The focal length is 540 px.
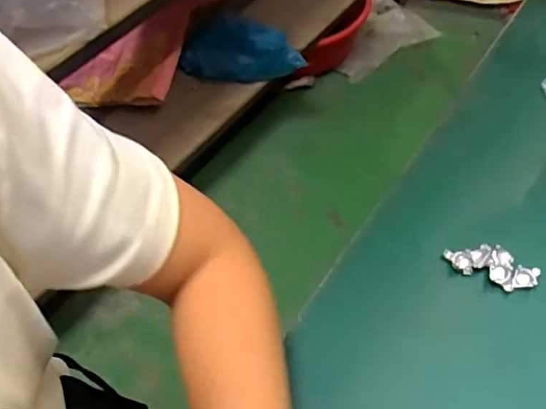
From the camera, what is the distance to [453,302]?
42.0cm

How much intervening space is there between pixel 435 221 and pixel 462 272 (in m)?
0.048

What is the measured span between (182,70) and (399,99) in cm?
62.1

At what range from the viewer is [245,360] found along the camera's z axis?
1.043ft

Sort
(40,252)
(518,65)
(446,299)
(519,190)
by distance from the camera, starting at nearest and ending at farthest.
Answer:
(40,252) < (446,299) < (519,190) < (518,65)

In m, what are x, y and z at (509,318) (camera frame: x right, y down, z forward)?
(0.178, 0.086, 0.409)

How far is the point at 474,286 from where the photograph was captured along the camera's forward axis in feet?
1.384

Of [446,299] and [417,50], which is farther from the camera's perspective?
[417,50]

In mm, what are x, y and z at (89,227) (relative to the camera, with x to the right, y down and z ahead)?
(-94, 12, 276)

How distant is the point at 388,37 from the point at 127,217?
1463mm

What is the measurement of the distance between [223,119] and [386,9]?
0.723m

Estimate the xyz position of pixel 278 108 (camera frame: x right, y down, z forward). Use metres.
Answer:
(0.014, -0.269, 1.513)

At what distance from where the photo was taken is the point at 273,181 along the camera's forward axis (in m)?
1.462

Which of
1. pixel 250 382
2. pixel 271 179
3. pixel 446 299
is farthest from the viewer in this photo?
pixel 271 179

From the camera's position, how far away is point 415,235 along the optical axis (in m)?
0.439

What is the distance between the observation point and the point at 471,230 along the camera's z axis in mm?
449

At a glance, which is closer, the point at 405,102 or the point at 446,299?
the point at 446,299

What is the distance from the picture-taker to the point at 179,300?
1.101ft

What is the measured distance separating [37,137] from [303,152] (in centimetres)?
124.6

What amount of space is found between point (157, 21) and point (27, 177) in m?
1.088

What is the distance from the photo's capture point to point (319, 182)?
1.443m

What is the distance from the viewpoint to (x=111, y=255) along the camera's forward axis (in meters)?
0.284

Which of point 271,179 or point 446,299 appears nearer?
point 446,299
